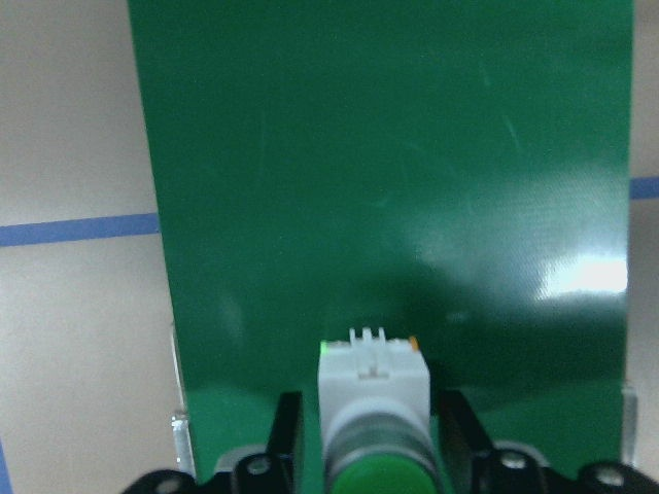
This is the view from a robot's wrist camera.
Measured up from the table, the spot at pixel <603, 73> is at 76 mm.
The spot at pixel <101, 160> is 0 mm above the table.
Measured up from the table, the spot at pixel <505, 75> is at 76 mm.
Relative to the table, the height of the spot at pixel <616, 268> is 76 mm.
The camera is 224 mm above the table.
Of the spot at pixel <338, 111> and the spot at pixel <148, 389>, the spot at pixel <148, 389> is lower.
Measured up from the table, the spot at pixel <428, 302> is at 75 mm.
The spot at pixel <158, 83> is 75 mm above the table.
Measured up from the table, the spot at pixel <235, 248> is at 75 mm.
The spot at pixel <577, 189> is 75 mm above the table.
